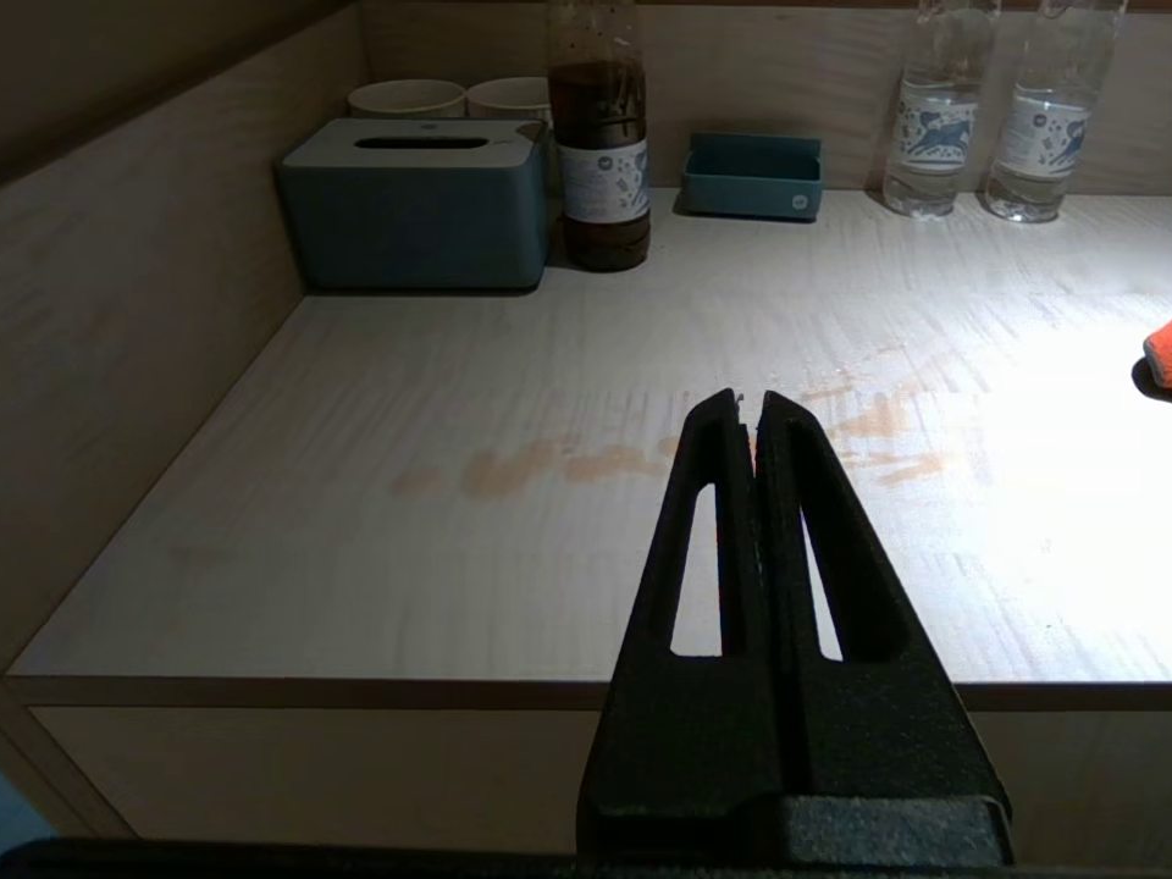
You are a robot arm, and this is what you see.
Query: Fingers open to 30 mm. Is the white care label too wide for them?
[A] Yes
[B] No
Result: [A]
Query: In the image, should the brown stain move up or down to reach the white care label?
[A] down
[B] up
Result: [B]
